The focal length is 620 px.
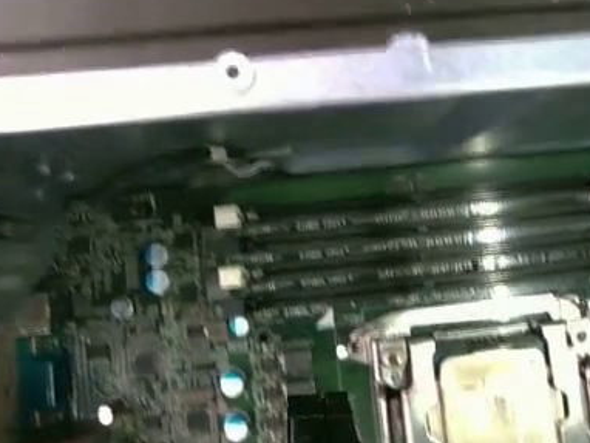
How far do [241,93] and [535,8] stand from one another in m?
0.040

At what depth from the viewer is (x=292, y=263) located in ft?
0.732

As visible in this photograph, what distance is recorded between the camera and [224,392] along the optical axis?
21.3 centimetres

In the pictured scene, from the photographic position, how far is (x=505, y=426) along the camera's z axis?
21.9 centimetres

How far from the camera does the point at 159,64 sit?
0.076 meters

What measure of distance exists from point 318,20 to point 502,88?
2.5 centimetres

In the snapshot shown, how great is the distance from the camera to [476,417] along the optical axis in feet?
0.718

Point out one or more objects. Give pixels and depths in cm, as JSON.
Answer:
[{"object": "cpu cover", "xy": [471, 314], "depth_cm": 22.6}]

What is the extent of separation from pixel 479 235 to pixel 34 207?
0.154m

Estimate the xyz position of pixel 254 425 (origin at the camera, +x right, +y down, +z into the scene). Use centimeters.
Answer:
(-1.5, 7.2, 22.1)

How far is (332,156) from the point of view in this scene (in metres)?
0.217

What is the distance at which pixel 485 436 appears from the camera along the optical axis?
8.62 inches

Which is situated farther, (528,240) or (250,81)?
(528,240)

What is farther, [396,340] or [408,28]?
[396,340]

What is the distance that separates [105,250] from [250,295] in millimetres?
55

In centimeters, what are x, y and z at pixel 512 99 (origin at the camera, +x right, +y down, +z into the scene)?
(3.0, -1.7, 8.4)

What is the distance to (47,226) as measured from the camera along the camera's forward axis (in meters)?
0.167
